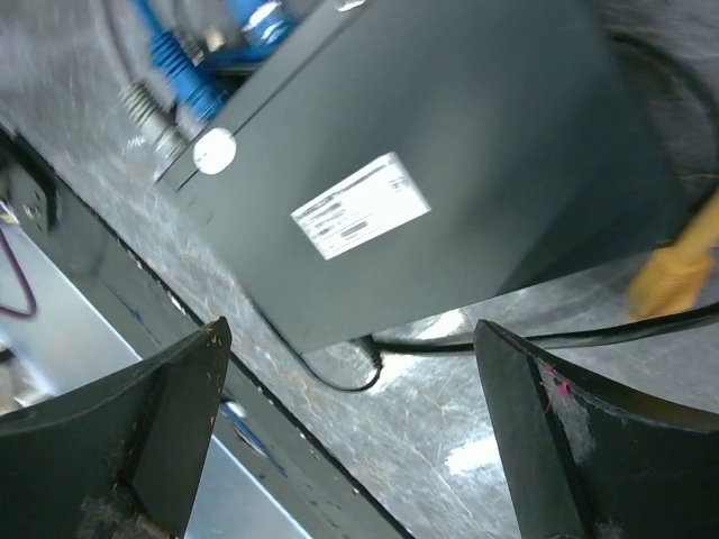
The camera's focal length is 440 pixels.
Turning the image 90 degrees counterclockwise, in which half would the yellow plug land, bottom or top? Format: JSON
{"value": "top"}

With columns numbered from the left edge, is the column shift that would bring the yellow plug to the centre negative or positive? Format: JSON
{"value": "negative"}

